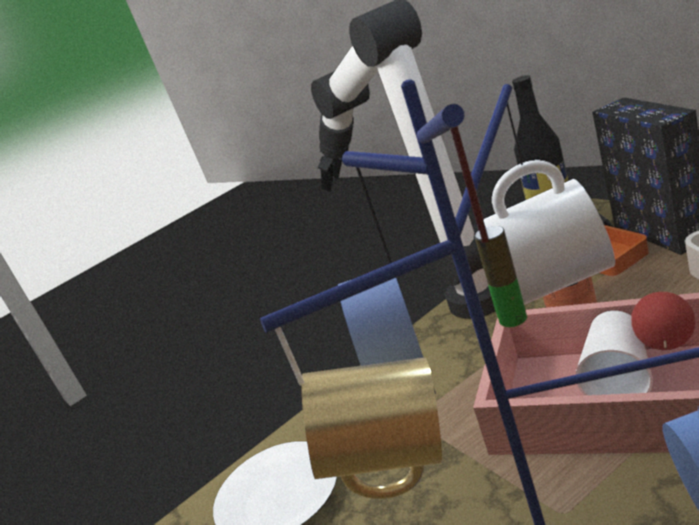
Determine whether the box @ <651, 169> or the cup @ <619, 339> is closer to the camera.
Answer:
the cup
Determine whether the spot at <466, 263> or the mug @ <551, 233> is closer to the camera.
Answer:
the spot at <466, 263>
Determine whether the spot at <575, 332> or the spot at <252, 437> is closer to the camera.
Answer:
the spot at <575, 332>
Determine whether the spot at <466, 213> or the spot at <532, 318> is closer to the camera.
Answer:
the spot at <466, 213>
Given 50 centimetres, is the spot at <592, 317> nearer the camera than that?
Answer:
no
Where along the depth axis is the spot at <356, 500>, counting from the camera? Round it.
Answer:
roughly 90 centimetres
Estimate, in the real 3D scene, the distance from the cup @ <619, 339> to the box @ <651, 169>. Round it.
Answer:
roughly 36 centimetres
